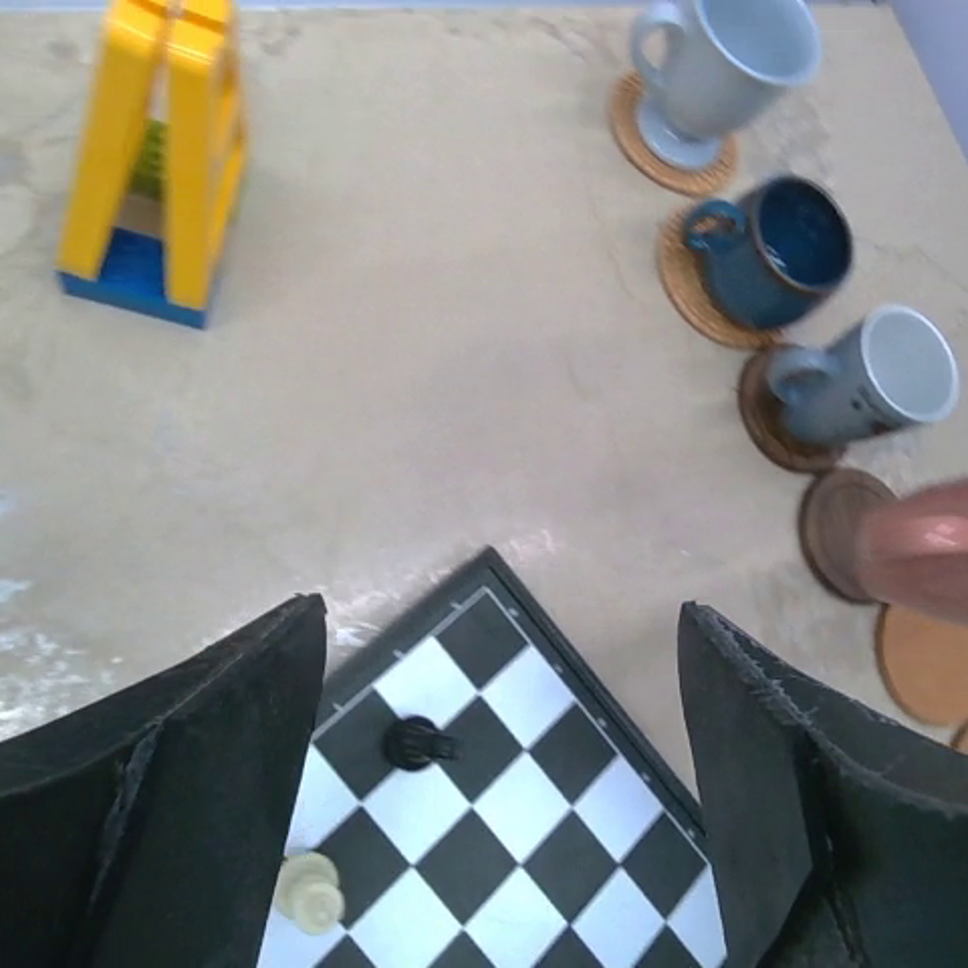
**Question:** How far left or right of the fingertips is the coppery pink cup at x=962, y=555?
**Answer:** 15.6 cm to the right

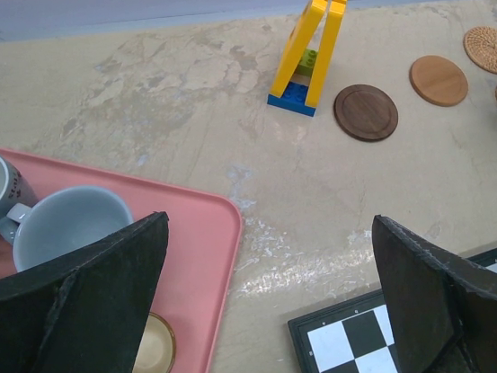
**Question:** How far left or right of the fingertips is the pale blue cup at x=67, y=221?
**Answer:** 18.4 cm to the left

